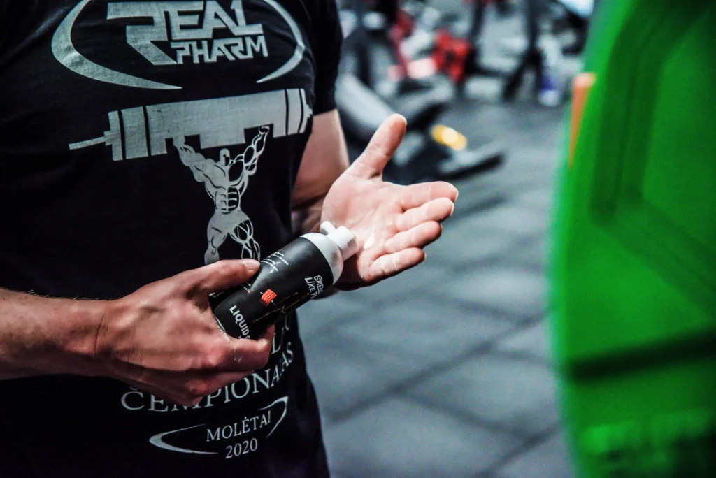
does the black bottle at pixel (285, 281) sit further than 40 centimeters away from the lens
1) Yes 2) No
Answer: 1
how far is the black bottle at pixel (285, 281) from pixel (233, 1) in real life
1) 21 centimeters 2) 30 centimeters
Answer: 2
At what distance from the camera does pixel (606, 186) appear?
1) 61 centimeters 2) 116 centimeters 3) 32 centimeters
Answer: 1
